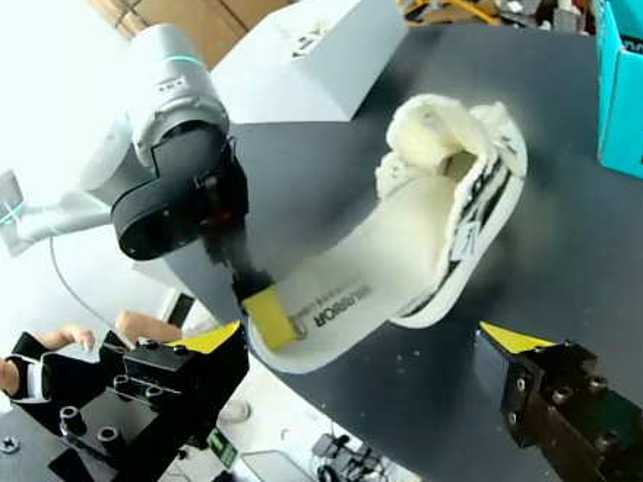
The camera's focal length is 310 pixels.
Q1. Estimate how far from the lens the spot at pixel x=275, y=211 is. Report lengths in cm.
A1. about 47.8 centimetres

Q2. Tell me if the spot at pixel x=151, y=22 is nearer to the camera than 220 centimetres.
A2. yes

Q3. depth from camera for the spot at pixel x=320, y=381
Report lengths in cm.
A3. about 31.6 centimetres

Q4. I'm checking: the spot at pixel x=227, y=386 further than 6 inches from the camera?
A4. no

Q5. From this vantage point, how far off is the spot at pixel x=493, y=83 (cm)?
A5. about 35.7 centimetres

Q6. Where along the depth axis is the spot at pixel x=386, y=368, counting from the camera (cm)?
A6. about 28.5 centimetres

